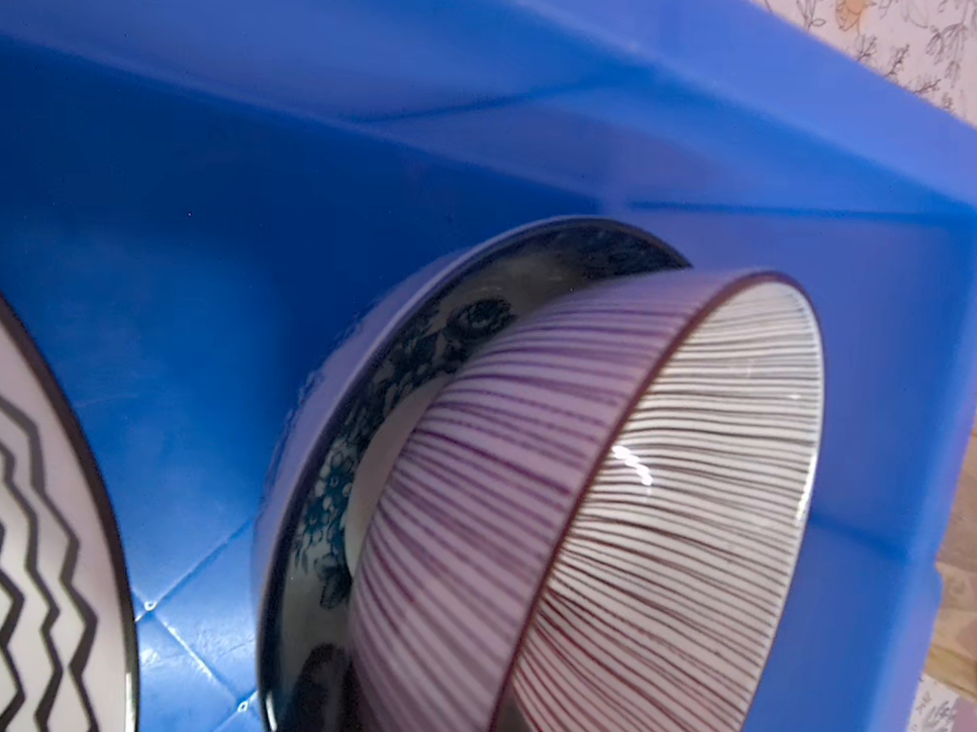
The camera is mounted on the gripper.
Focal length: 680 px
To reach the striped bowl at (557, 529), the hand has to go right.
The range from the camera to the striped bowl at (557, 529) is 3 inches.
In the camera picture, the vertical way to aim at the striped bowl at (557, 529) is up.
